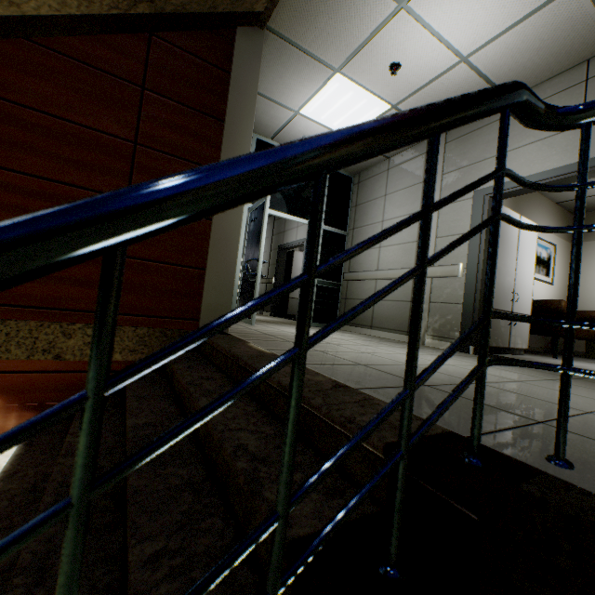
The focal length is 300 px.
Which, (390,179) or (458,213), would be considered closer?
(458,213)

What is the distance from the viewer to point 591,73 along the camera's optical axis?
3125 mm

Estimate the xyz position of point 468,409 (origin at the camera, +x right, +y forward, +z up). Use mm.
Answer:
(692, 1206, -454)

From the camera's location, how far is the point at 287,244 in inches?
341

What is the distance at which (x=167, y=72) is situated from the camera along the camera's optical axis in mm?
2730

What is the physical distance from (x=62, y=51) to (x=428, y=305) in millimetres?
4806

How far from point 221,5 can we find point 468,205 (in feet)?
11.9

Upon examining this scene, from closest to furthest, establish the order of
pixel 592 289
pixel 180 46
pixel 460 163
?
pixel 180 46, pixel 460 163, pixel 592 289

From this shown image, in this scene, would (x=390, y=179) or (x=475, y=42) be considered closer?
(x=475, y=42)

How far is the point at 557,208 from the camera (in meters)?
6.66

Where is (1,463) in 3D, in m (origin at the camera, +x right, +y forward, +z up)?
(-1.89, 1.90, -1.06)

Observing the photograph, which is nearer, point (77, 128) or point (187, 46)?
point (77, 128)

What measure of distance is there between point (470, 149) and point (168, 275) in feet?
14.2

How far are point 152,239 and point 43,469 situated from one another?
182cm

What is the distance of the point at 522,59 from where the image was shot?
10.6 feet

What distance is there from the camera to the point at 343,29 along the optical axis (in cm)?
312

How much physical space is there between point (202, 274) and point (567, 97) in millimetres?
4408

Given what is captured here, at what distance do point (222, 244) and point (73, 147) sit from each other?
138 cm

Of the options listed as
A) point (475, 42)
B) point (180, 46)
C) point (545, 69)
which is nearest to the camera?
point (180, 46)

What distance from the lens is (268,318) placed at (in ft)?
24.0

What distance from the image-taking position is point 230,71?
3018mm

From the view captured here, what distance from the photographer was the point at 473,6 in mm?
2760

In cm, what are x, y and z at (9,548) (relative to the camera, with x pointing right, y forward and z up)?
(-29, 30, -26)
